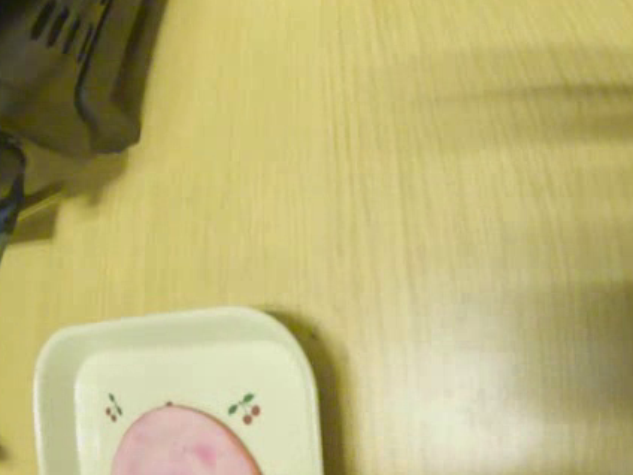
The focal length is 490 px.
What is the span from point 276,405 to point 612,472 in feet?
0.357

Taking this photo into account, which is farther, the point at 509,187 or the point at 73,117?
the point at 73,117

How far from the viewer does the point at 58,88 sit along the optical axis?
18.6 cm

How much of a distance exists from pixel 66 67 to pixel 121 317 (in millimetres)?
135

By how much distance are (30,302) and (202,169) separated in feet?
0.451

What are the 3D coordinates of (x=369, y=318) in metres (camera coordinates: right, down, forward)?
(0.017, 0.029, 0.149)

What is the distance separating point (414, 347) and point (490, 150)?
0.253ft

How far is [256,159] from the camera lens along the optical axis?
7.50 inches

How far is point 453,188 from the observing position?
0.496 feet

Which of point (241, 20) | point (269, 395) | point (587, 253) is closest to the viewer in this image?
point (587, 253)

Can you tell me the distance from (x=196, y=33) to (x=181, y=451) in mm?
238

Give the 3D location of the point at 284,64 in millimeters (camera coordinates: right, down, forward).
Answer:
(-14, -88, 203)

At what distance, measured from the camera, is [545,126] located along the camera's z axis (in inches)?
5.70

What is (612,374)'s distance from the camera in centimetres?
11.2

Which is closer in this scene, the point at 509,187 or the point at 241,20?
the point at 509,187

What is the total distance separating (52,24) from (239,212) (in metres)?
0.143

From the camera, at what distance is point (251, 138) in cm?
19.6

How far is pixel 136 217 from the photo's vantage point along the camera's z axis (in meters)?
0.212

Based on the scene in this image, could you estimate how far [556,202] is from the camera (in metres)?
0.135

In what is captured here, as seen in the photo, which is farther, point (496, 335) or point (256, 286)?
point (256, 286)

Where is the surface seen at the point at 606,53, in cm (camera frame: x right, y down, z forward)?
(10.6, -8.3, 14.4)

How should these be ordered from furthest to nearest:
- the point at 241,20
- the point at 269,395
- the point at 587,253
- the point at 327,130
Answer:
the point at 241,20, the point at 327,130, the point at 269,395, the point at 587,253

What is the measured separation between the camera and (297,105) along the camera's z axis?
0.191 m
